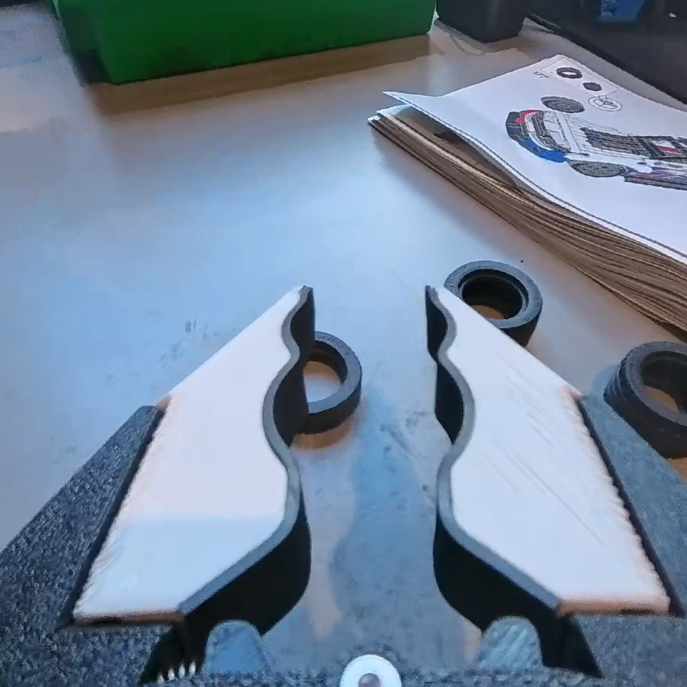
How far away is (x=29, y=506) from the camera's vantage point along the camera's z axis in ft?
0.623

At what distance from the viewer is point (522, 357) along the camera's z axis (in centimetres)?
10.5

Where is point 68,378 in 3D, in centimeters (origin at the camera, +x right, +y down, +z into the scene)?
(-11.2, 1.4, 22.5)

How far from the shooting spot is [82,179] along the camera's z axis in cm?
31.6

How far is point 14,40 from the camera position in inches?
17.12

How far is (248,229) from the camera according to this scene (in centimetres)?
28.8

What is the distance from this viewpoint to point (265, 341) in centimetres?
11.3

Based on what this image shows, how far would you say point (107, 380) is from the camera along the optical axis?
0.737 feet

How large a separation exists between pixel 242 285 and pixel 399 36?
1.034 feet

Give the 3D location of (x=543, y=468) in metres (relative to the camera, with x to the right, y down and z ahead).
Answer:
(0.031, 0.019, 0.080)

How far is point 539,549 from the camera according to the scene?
0.068 metres

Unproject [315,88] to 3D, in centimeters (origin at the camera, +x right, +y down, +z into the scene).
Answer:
(-1.9, -18.7, 39.4)

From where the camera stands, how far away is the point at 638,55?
1.342ft
